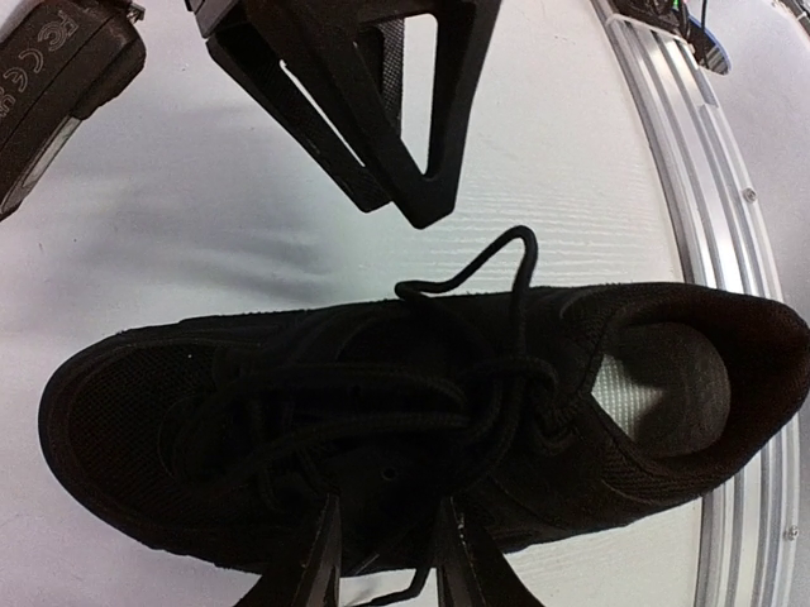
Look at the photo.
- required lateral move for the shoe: Left.
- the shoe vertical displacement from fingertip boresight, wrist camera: 0.3 inches up.
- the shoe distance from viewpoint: 4.2 inches.
